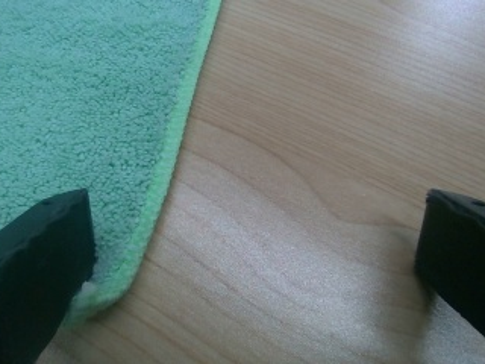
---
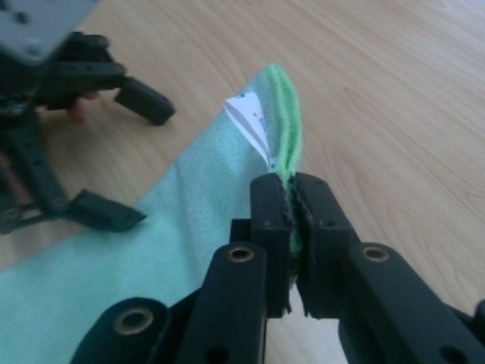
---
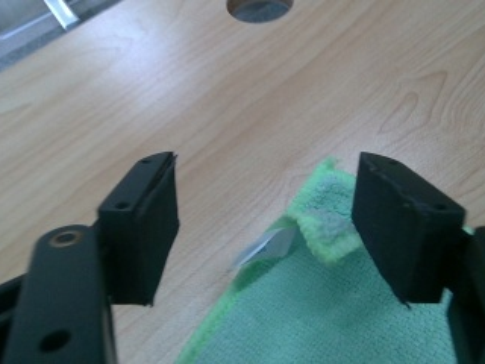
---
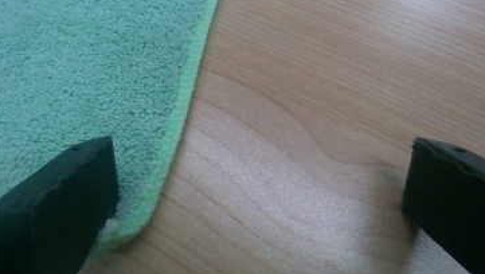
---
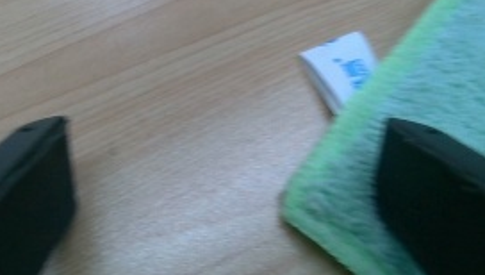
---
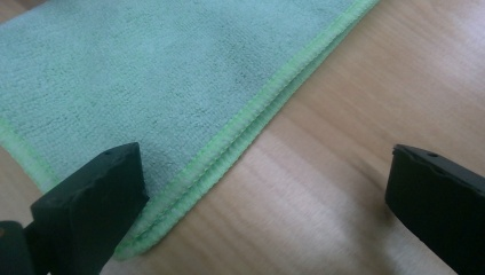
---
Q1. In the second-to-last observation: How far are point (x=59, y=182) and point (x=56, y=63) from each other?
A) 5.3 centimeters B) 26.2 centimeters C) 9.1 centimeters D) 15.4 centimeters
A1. A

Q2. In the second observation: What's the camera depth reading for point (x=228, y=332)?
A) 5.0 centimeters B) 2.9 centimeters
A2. A

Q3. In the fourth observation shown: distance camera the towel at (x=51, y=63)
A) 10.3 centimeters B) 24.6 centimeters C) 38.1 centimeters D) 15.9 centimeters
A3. A

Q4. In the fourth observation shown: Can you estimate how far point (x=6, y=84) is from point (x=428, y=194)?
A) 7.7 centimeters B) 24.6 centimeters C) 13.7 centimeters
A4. C

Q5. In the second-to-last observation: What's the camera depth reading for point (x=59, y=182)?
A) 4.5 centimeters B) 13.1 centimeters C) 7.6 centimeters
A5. C

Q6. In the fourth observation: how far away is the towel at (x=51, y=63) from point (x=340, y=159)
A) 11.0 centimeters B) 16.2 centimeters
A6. A

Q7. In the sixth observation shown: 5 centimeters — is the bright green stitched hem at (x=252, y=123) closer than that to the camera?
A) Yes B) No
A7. B

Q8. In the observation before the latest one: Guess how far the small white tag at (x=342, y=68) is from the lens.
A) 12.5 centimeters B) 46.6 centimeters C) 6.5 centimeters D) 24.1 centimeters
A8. A

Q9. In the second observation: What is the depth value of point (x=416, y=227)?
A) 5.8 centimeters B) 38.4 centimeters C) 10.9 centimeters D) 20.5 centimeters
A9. D

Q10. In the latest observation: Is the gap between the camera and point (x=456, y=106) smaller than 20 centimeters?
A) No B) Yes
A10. B

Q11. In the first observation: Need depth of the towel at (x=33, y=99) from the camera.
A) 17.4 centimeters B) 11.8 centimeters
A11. B

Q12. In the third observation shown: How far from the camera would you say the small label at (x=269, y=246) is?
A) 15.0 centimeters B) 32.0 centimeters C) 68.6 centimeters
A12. A

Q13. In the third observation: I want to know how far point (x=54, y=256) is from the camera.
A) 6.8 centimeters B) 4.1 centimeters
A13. A

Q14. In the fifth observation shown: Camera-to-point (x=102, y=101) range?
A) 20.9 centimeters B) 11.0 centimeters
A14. B

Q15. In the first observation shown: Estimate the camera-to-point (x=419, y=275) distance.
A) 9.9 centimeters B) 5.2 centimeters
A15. A

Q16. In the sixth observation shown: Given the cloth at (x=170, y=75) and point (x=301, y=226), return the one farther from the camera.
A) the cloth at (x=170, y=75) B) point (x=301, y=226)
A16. A

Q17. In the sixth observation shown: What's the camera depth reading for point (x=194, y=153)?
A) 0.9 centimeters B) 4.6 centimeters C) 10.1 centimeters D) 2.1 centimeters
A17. C

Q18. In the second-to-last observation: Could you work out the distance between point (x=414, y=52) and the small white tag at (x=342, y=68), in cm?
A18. 2.4 centimeters.

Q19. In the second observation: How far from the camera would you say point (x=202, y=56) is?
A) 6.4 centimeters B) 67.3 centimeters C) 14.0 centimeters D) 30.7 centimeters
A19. D

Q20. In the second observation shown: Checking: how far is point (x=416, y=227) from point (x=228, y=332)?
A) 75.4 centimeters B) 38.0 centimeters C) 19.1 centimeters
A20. C

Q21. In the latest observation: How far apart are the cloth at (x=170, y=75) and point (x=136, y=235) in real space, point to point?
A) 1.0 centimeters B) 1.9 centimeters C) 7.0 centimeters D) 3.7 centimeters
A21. C

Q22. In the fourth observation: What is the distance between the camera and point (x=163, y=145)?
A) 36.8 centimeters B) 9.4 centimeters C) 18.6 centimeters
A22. B

